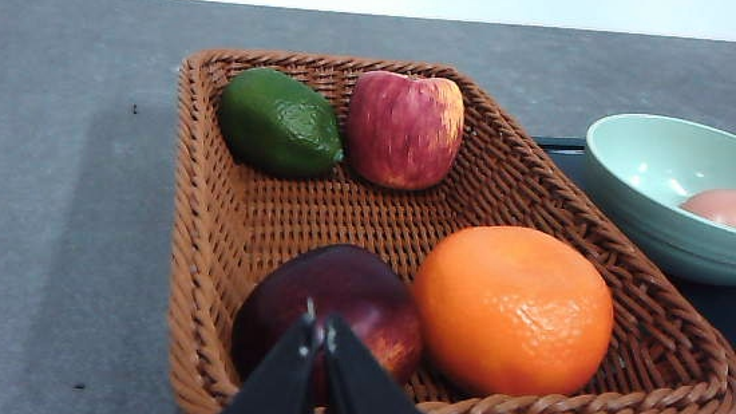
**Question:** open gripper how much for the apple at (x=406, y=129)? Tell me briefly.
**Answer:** Roughly 6.9 cm.

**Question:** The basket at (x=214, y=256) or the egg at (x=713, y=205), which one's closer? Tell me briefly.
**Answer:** The basket, it seems.

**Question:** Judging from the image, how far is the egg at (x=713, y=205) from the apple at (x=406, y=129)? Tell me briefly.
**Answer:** The distance is about 19.3 cm.

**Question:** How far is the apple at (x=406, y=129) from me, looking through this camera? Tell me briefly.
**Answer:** It's roughly 33.9 cm from the lens.

